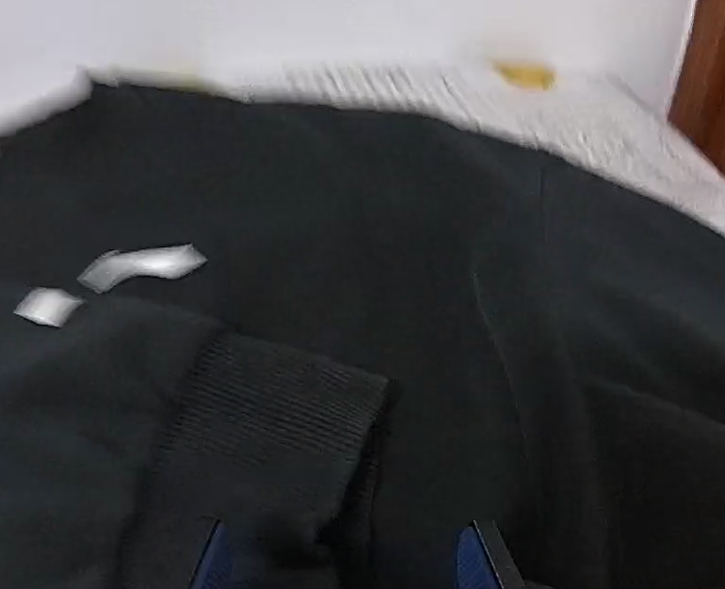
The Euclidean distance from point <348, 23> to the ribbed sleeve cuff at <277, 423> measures 11.7 inches.
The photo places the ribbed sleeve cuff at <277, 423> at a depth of 6.1 inches.
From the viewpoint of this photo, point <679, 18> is 14.8 inches away.
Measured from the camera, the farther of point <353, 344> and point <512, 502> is point <353, 344>.
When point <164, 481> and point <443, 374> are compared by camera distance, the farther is point <443, 374>.
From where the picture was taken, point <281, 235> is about 8.8 inches away.
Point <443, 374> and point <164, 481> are 3.4 inches apart.
